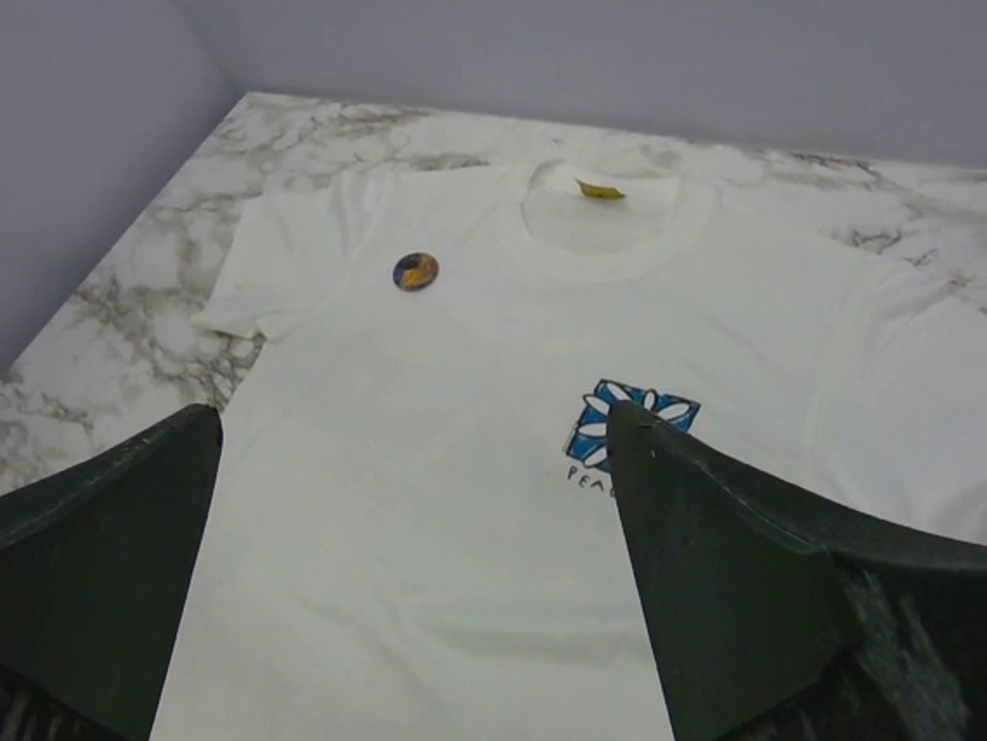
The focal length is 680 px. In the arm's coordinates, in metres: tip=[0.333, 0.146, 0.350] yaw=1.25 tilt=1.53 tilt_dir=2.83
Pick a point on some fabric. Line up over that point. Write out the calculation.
Fabric: at (411, 575)
Where the gripper would land: (599, 688)
Offset right in the image ≈ -0.120 m
Offset up in the image ≈ 0.079 m
Image right, in the arm's axes = (cos(yaw), sin(yaw)) = (cos(1.25), sin(1.25)) = (0.315, 0.949)
Image up, in the arm's axes = (-sin(yaw), cos(yaw)) = (-0.949, 0.315)
Move = offset right · image right + offset up · image up = -0.120 · (0.315, 0.949) + 0.079 · (-0.949, 0.315) = (-0.113, -0.089) m
Goal = tip + move = (0.333, 0.146) + (-0.113, -0.089) = (0.220, 0.057) m
Distance to move = √((-0.113)² + (-0.089)²) = 0.144 m
Lined up to begin with (within 0.02 m)? 0.144 ≥ 0.02, so no
